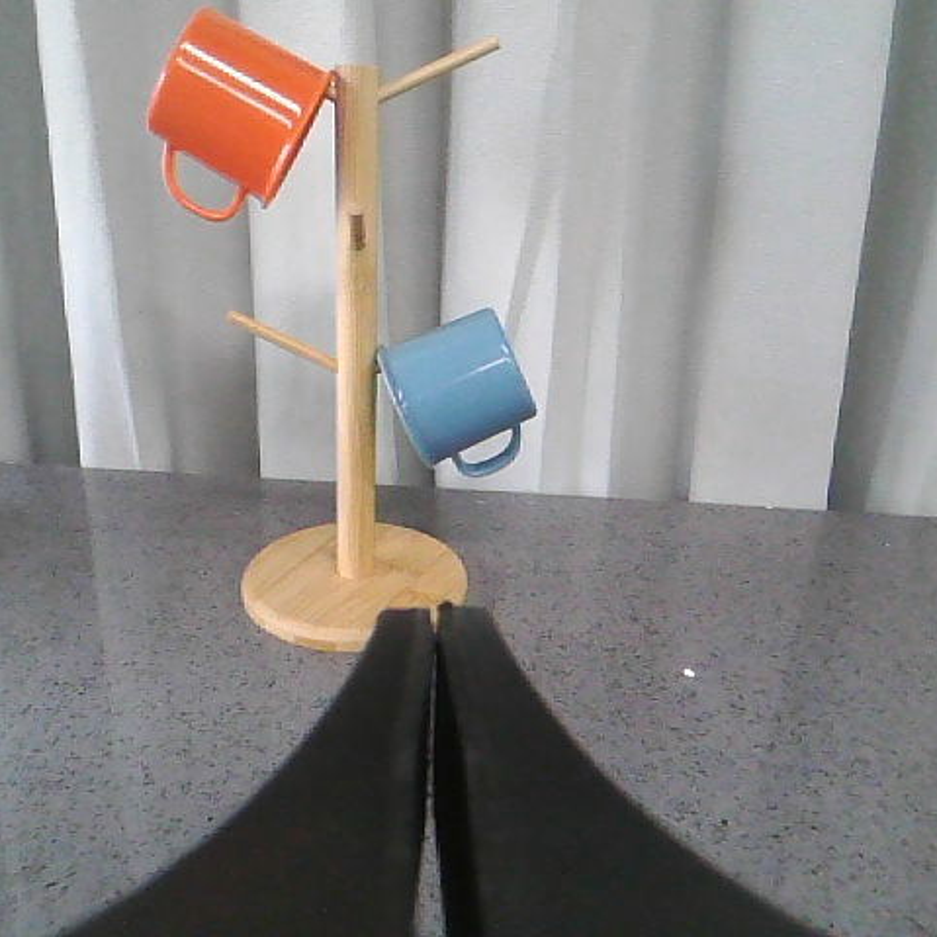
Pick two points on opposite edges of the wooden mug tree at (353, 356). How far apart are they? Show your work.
Physical size ≈ 29.2 cm
Opposite edges: (336, 650), (370, 66)
Apparent size = √((370 - 336)² + (650 - 66)²) = 585 px
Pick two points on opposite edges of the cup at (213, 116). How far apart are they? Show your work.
Physical size ≈ 6.7 cm
Opposite edges: (157, 87), (292, 158)
Apparent size = √((292 - 157)² + (158 - 87)²) = 153 px
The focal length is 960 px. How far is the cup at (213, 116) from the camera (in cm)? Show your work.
Depth = focal length × physical size / apparent size = 960 × 6.7 / 153 = 42.0 cm
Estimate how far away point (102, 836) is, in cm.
38.8
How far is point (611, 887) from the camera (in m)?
0.062
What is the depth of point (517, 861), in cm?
6.5
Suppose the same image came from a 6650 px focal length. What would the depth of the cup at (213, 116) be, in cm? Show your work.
Depth = focal length × physical size / apparent size = 6650 × 6.7 / 153 = 291.2 cm
